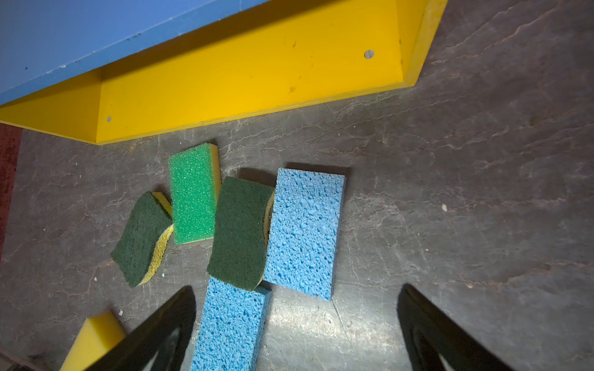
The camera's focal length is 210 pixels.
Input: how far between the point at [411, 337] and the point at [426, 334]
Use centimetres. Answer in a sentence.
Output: distance from the point at [411, 337] to the point at [426, 334] is roughly 1.2 cm
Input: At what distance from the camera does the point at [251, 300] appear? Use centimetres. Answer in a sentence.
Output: The range from the camera to the point at [251, 300] is 23.2 cm.
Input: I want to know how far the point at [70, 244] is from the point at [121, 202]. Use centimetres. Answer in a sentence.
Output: The distance separating the point at [70, 244] and the point at [121, 202] is roughly 14.7 cm.
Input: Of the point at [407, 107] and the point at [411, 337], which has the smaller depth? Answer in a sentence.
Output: Checking the point at [407, 107] against the point at [411, 337], the one with less depth is the point at [411, 337].
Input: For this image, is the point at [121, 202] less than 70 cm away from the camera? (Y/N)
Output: Y.
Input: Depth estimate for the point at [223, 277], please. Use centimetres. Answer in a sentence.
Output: The distance between the lens and the point at [223, 277] is 23.6 cm.
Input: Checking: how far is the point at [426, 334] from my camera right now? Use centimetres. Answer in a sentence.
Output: From where the picture was taken, the point at [426, 334] is about 7.5 cm away.
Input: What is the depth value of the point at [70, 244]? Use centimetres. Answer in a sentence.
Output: Along the camera's viewing axis, the point at [70, 244] is 38.0 cm out.
